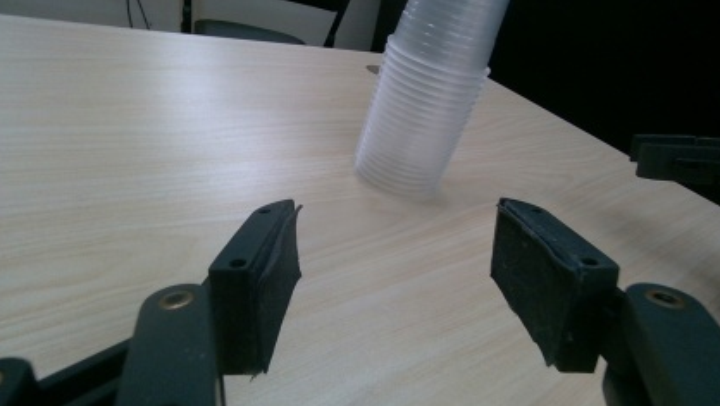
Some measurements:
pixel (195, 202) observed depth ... 217 millimetres
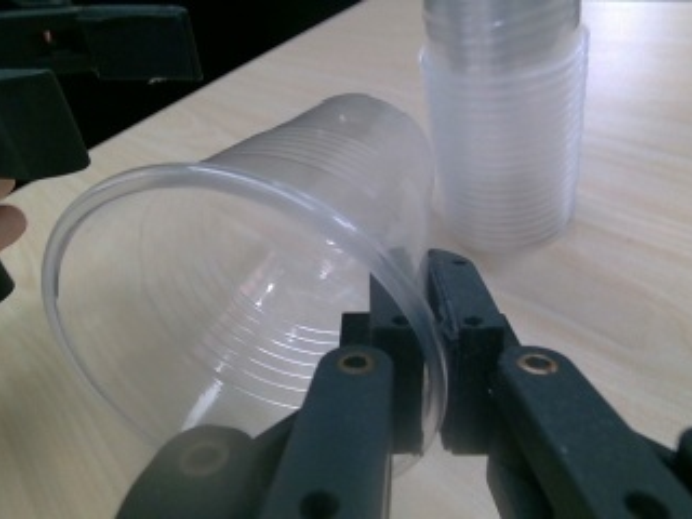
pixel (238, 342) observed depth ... 182 millimetres
